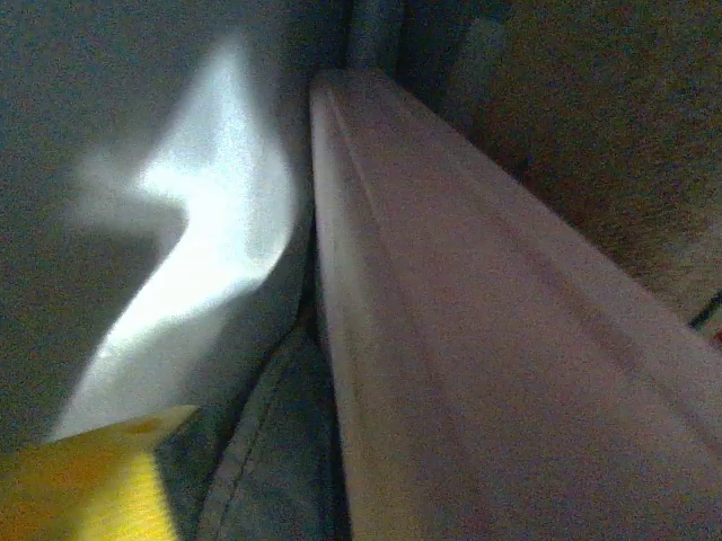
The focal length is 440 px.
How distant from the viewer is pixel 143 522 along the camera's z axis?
66mm

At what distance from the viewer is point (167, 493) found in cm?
7.4

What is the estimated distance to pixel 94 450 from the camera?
7.3cm

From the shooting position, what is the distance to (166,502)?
73mm

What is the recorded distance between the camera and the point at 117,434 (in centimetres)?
7.6

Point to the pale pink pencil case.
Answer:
(451, 337)

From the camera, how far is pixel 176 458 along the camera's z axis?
0.252 ft

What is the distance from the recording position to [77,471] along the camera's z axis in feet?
0.23

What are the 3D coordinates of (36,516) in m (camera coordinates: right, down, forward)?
(-0.044, 0.034, 0.060)

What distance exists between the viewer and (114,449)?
0.07 metres
